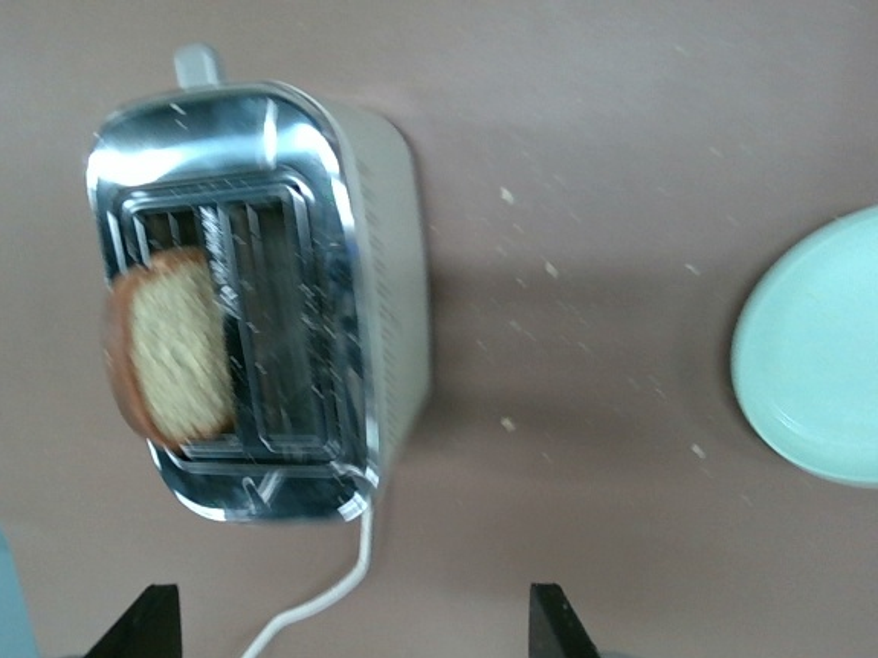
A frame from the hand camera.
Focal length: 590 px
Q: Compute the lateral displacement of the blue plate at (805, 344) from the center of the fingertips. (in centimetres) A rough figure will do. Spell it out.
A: right thirty centimetres
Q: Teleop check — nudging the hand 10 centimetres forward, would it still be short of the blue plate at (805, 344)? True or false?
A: true
